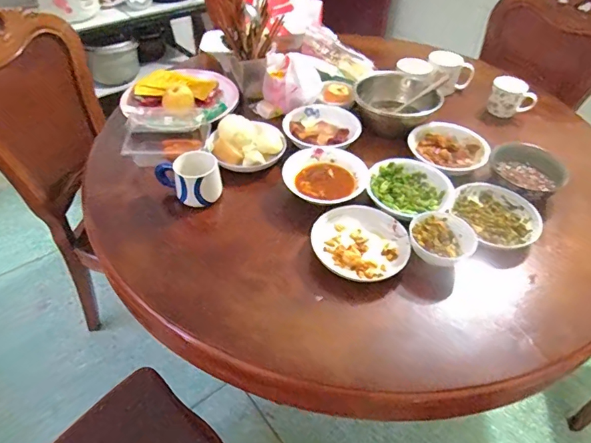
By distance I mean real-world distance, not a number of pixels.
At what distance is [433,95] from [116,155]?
776 mm

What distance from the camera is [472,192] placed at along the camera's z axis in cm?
95.9

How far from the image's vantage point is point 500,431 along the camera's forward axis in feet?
4.806

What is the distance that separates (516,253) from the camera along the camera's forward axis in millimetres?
887

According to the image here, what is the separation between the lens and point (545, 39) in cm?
145.3

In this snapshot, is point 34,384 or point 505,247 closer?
point 505,247

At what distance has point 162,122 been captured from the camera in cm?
107.4

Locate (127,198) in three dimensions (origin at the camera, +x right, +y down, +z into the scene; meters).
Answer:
(-0.347, -0.047, 0.933)

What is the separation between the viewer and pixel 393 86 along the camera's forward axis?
3.773 ft

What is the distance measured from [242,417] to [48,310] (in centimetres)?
81.4

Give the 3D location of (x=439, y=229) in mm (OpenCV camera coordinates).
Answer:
(271, 14, 849)

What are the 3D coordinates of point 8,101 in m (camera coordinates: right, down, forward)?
(-0.711, -0.297, 1.118)

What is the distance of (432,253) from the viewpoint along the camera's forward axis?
2.666 feet

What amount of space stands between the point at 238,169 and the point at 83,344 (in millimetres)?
965

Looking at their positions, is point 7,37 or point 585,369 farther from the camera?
point 585,369

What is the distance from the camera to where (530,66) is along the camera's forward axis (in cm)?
149.0

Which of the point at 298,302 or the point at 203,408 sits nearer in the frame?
the point at 298,302

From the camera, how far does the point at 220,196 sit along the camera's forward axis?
0.942 metres

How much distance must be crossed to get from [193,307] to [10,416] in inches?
38.17

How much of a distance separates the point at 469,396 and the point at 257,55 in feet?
3.001

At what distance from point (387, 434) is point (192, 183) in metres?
0.952

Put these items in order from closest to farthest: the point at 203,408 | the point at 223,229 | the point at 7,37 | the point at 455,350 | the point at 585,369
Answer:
1. the point at 455,350
2. the point at 223,229
3. the point at 7,37
4. the point at 203,408
5. the point at 585,369

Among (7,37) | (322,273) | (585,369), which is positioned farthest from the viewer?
(585,369)
